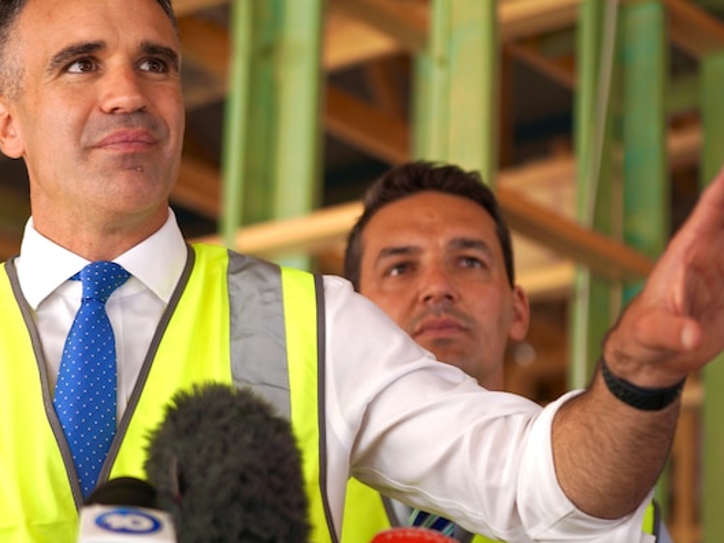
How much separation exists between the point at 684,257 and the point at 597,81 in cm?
249

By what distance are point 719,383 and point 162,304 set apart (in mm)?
2216

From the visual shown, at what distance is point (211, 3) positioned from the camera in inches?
154

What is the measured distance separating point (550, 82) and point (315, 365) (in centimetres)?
451

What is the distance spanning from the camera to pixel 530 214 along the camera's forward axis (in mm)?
3303

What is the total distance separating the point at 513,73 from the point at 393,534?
5062 mm

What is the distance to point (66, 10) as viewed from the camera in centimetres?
206

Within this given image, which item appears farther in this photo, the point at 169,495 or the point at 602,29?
the point at 602,29

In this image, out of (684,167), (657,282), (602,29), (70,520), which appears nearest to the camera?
(657,282)

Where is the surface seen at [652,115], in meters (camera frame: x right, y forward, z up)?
(0.66, 3.91, 0.35)

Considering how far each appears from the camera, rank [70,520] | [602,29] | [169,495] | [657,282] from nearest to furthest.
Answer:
[169,495] → [657,282] → [70,520] → [602,29]

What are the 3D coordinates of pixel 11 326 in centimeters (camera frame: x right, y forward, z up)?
(-42, 201, -6)

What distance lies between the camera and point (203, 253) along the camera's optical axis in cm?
209

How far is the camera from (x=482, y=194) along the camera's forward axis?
2906 mm

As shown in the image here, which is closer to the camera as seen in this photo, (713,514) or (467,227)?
(467,227)

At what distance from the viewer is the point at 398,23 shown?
3.89m

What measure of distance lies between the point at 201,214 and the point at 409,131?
6.77 ft

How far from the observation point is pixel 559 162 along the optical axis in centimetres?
514

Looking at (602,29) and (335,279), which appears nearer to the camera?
(335,279)

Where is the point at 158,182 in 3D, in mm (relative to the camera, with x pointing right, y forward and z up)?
(-240, 1997, 105)

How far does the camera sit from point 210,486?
3.89 ft

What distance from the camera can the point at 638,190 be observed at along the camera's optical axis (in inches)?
153

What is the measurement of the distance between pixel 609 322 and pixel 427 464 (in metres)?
1.95
